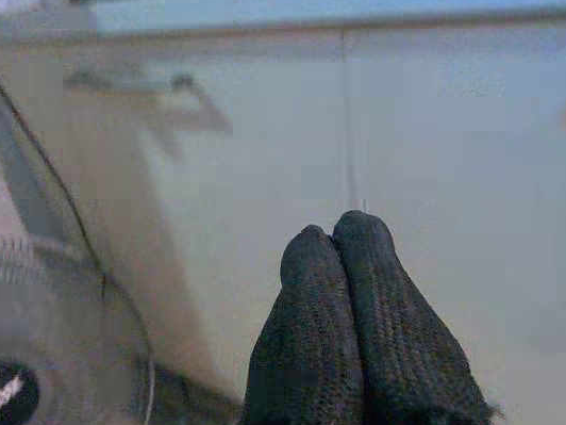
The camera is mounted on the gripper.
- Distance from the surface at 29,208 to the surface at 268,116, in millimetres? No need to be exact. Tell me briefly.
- roughly 529 mm
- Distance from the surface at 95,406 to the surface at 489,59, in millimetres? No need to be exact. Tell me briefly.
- roughly 653 mm
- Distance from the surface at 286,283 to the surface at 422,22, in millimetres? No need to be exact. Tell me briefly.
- roughly 298 mm
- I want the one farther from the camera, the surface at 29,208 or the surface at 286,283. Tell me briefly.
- The surface at 29,208 is the farther one.
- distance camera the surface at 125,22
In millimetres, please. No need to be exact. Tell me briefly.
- Roughly 465 mm.
